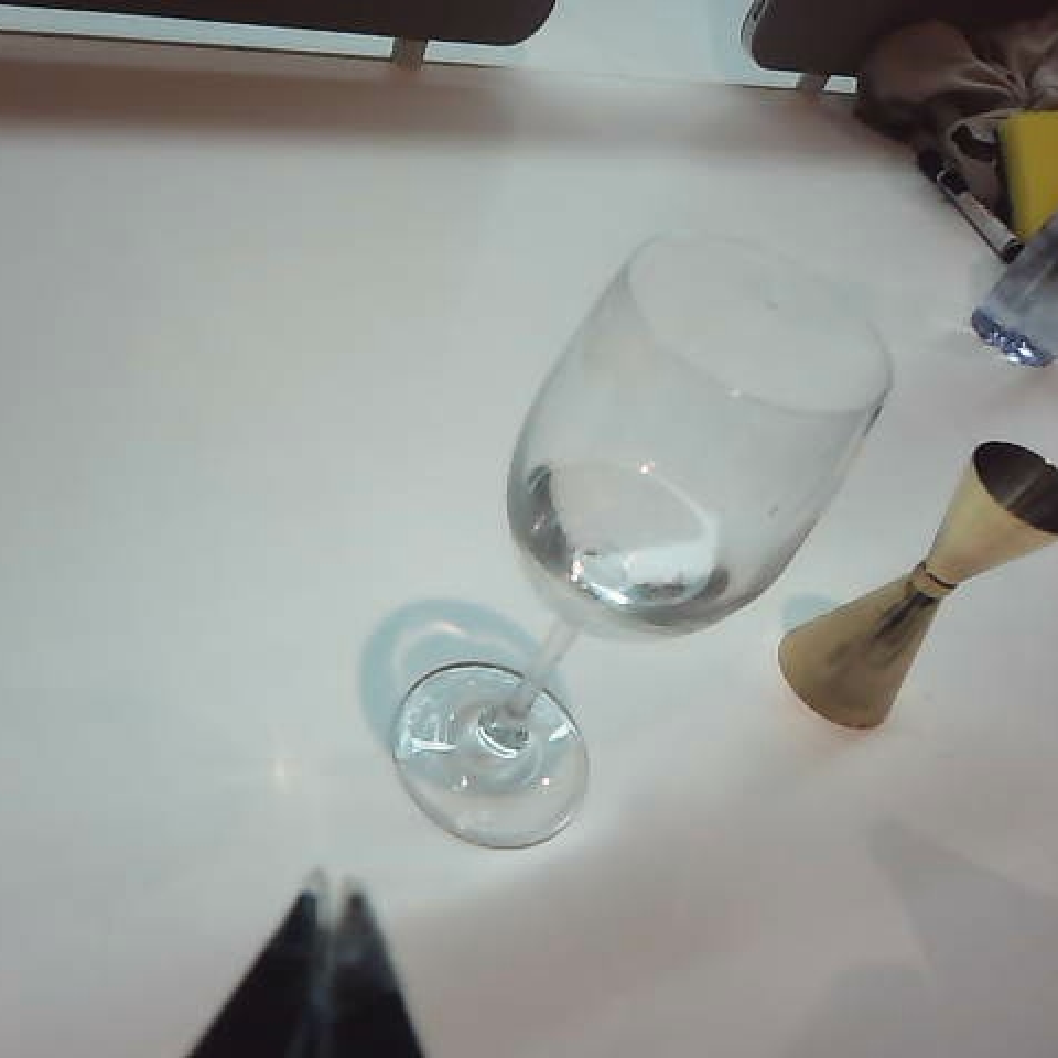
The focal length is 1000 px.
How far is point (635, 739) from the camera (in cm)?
39.0
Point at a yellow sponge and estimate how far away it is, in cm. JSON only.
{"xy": [1052, 148], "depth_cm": 76.3}
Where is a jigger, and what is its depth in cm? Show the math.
Position in the image: (845, 662)
Opposite edges: (807, 704), (1052, 465)
Apparent size = sqrt((1052 - 807)^2 + (704 - 465)^2) = 342 px
Actual size ≈ 13.3 cm
Depth = focal length * actual size / apparent size = 1000 * 13.3 / 342 = 38.9 cm
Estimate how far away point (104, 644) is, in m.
0.36
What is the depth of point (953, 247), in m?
0.77
